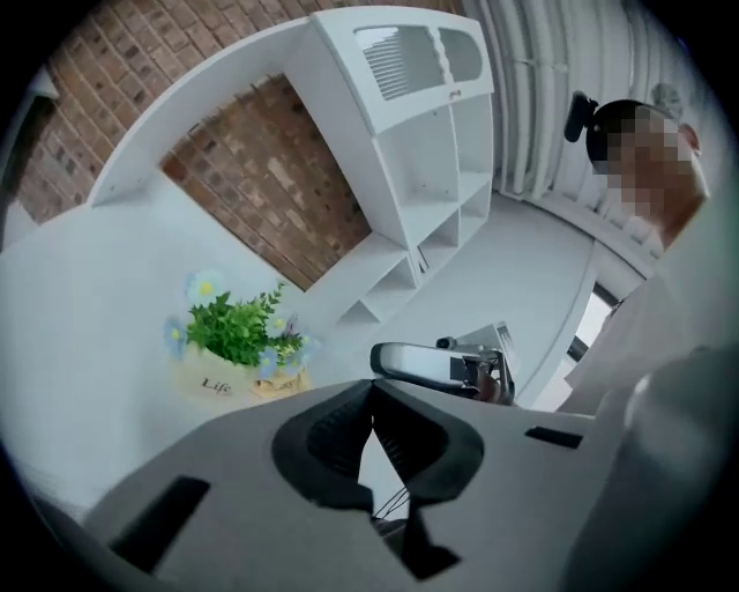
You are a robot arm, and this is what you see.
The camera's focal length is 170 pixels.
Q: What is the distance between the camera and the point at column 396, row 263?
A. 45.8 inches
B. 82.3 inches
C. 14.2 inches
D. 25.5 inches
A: D
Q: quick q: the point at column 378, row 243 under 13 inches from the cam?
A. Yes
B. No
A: B
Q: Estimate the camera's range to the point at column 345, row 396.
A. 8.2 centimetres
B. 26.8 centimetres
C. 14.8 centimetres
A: A
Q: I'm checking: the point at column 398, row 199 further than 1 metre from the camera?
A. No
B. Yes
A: A
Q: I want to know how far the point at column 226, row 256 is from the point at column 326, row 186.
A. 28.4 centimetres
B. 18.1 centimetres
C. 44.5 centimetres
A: C
